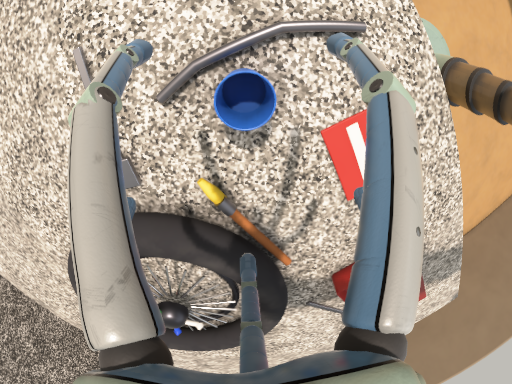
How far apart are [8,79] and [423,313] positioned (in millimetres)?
1317

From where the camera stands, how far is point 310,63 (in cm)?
25.9

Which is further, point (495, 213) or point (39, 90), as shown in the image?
point (495, 213)

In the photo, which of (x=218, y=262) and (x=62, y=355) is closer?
(x=218, y=262)

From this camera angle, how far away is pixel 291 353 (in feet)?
2.512

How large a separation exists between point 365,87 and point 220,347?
0.639m

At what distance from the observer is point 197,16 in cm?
22.0

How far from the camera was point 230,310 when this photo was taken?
0.514 metres

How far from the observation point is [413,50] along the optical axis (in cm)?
24.5

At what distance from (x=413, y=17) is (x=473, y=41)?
137.4cm

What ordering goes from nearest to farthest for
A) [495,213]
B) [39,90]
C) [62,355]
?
[39,90] < [62,355] < [495,213]

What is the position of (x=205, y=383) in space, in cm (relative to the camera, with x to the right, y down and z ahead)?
(-0.8, 3.0, 3.0)

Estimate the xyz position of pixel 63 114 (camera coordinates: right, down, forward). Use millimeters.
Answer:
(-269, -108, 261)

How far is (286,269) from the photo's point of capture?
46.2 cm

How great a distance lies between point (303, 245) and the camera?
42.7cm

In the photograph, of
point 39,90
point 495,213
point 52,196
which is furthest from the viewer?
point 495,213

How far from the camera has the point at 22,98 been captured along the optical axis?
9.19 inches

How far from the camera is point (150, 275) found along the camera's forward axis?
45.4cm

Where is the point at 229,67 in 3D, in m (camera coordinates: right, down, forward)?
(-0.030, -0.142, 0.257)

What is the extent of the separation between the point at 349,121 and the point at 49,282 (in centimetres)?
78.7

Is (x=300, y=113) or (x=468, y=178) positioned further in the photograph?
(x=468, y=178)

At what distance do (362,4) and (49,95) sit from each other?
0.425 metres

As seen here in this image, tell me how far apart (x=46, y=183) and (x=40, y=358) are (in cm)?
109.2
